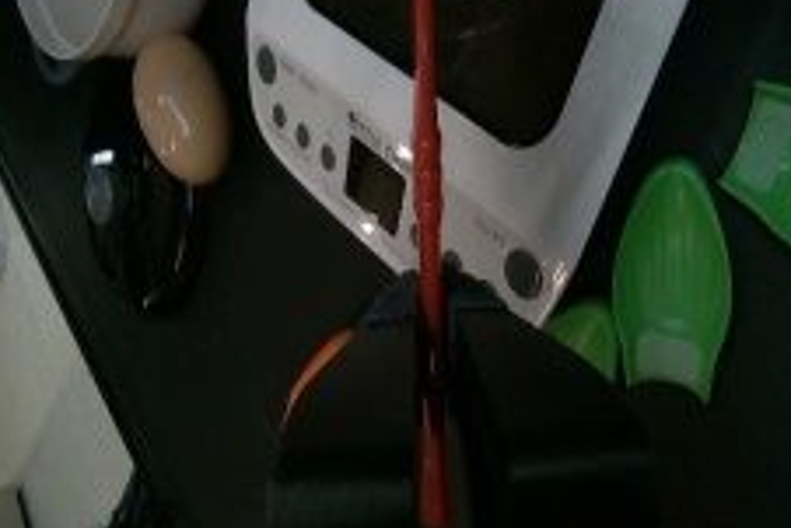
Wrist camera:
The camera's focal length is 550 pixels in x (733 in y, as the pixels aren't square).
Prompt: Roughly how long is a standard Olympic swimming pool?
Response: A standard Olympic swimming pool is 50 metres long.

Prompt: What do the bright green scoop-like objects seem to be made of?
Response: They seem to be made of plastic.

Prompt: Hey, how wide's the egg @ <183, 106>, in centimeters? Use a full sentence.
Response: The egg @ <183, 106> is approximately 3.8 cm in width.

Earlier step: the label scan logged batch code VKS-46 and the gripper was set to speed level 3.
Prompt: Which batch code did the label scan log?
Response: Batch code VKS-46

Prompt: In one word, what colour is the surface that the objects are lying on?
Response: Black

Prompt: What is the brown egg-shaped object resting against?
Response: It is resting against a shiny black rounded object.

